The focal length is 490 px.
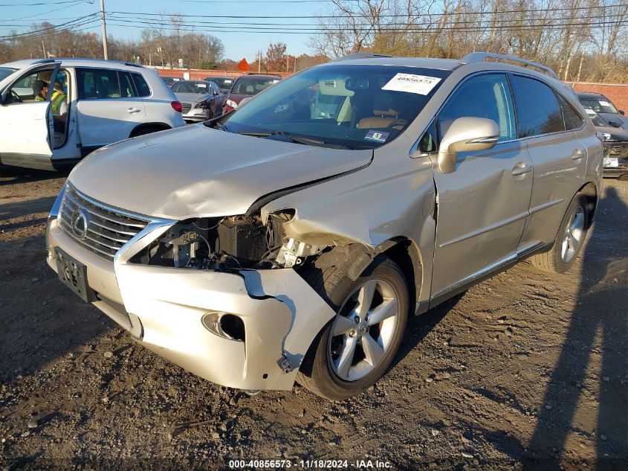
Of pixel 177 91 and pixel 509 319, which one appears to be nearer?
pixel 509 319

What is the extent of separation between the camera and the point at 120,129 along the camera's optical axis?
25.6 feet

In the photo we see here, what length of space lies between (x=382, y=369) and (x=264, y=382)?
0.93 m

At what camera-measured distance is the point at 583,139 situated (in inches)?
178

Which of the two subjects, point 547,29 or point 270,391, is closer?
point 270,391

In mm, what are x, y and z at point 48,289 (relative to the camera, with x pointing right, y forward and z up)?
(-2057, 3807, -421)

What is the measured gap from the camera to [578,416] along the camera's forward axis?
280cm

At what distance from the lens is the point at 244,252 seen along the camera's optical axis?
2514mm

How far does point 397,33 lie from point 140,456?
29.2 meters

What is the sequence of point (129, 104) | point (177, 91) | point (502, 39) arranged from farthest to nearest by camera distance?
1. point (502, 39)
2. point (177, 91)
3. point (129, 104)

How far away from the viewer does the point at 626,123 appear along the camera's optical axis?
1138 centimetres

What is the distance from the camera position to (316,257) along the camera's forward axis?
8.18 ft

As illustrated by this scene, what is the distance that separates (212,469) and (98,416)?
0.73 m

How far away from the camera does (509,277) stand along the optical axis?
15.8 ft

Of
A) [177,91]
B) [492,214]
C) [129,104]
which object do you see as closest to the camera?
[492,214]

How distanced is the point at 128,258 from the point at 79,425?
94 centimetres

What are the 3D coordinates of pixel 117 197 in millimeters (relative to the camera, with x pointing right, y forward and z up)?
(-987, 2471, 191)

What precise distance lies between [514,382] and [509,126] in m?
1.83

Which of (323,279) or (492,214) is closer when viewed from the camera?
(323,279)

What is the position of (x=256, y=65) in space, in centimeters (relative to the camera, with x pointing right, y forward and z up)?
(-662, 5681, 1960)

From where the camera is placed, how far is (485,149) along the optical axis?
125 inches

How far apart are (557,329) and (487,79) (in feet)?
6.47

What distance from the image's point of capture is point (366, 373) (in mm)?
2826
